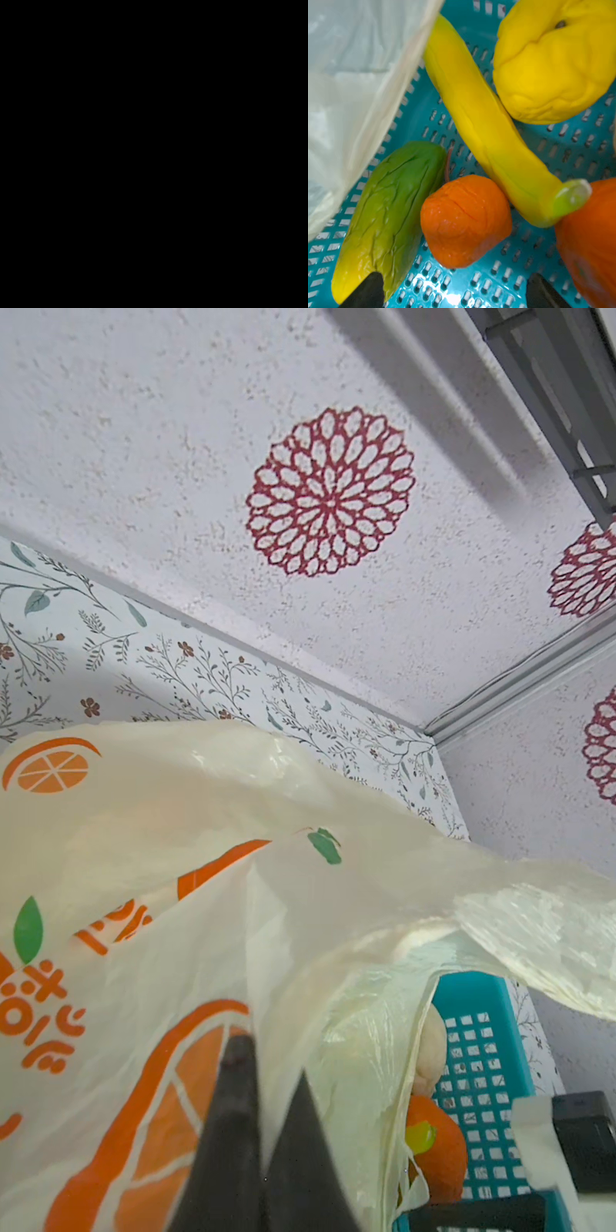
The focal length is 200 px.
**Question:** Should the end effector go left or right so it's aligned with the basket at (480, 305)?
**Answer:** For the basket at (480, 305), it's right.

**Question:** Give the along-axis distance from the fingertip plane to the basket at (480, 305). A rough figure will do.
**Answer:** Approximately 3 cm.

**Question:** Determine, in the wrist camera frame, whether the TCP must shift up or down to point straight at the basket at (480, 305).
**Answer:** Shift down, then it points at the basket at (480, 305).

